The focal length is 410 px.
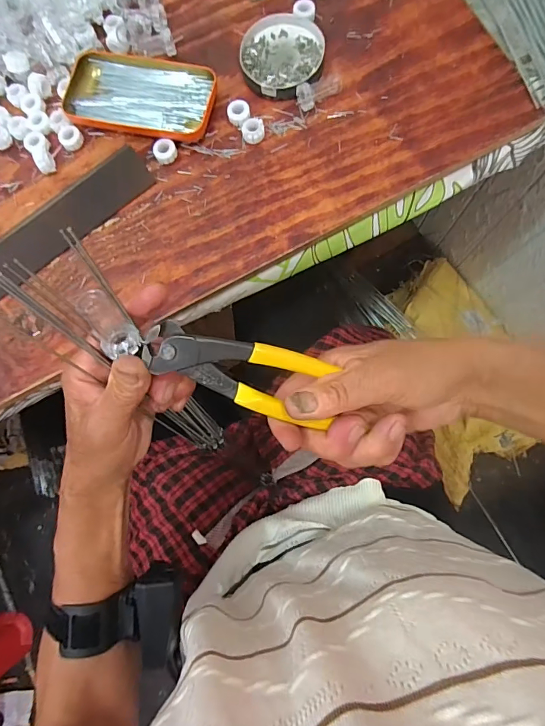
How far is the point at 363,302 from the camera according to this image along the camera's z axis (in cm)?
101.5

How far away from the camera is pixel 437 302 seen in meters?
1.008

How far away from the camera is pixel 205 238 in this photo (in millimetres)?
393

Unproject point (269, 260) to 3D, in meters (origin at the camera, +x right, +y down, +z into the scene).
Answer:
(-0.003, -0.096, 0.387)

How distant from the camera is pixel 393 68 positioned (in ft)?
1.324

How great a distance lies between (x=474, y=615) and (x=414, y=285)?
37.48 inches

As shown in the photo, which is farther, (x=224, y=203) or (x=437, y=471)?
(x=437, y=471)

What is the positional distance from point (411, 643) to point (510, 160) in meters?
0.437

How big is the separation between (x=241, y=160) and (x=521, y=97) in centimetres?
27.2

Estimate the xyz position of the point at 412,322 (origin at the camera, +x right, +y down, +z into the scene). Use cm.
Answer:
(34.4, -10.1, 102.0)

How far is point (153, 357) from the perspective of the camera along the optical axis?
244 mm

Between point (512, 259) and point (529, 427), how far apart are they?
71.2 centimetres

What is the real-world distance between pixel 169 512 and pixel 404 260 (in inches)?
36.41

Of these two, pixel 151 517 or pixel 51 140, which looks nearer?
pixel 51 140

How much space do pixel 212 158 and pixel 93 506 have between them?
0.331 m

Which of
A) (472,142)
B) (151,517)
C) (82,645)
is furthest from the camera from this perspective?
(151,517)

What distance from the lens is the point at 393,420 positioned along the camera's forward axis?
25.2 cm

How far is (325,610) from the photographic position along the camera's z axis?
0.252 metres

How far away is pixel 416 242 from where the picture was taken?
1.123m

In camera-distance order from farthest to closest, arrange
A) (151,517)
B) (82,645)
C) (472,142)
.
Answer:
(151,517), (472,142), (82,645)

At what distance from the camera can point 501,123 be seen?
38.9cm

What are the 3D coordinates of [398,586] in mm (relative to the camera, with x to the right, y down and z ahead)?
(72, 129, 240)
